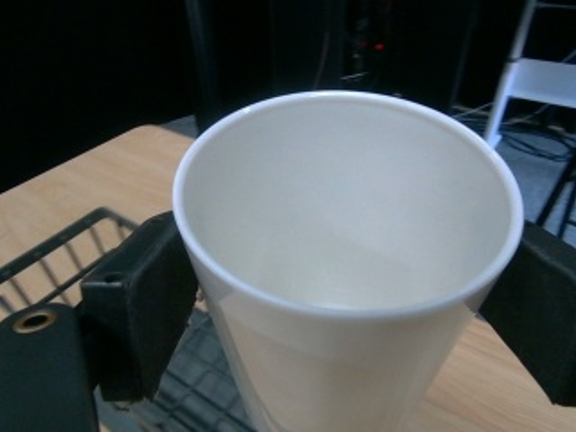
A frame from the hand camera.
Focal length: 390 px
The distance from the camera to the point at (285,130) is 0.10 metres.
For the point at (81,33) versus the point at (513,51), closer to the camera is the point at (81,33).
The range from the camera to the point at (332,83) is 1.47 metres.
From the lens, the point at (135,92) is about 1.35 metres away.
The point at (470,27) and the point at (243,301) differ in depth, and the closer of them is the point at (243,301).
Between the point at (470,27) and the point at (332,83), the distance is 0.51 metres.
